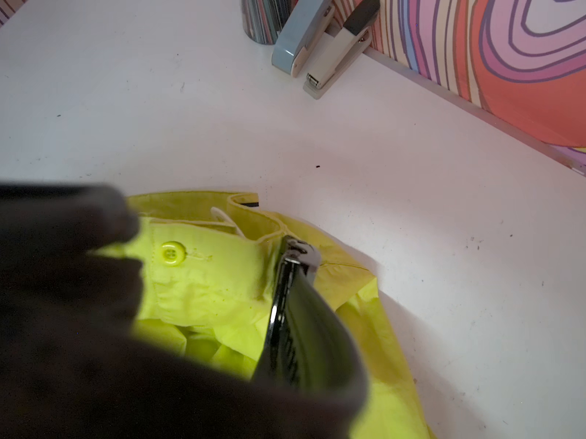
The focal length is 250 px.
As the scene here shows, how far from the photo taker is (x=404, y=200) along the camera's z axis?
1.244 feet

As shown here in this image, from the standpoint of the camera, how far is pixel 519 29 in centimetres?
33.1

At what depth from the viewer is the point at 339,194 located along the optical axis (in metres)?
0.375

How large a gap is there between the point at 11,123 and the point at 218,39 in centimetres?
33.7

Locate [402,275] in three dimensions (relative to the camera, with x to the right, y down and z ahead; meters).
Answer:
(0.157, 0.075, 0.356)

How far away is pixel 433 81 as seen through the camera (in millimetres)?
436

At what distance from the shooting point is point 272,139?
1.259 ft

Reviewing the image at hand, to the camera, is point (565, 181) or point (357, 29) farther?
point (565, 181)

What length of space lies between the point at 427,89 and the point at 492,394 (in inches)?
17.13

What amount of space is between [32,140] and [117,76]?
15.1 cm

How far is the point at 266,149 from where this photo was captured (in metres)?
0.380

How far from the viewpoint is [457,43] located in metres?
0.379

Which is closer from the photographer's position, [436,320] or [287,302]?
[287,302]

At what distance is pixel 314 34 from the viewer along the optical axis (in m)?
0.393

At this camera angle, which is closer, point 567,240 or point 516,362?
point 516,362

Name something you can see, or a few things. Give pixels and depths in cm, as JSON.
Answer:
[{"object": "glossy black belt", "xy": [300, 322], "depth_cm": 7.5}]

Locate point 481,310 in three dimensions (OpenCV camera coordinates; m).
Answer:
(0.268, 0.121, 0.352)

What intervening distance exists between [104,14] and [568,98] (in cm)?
74.0
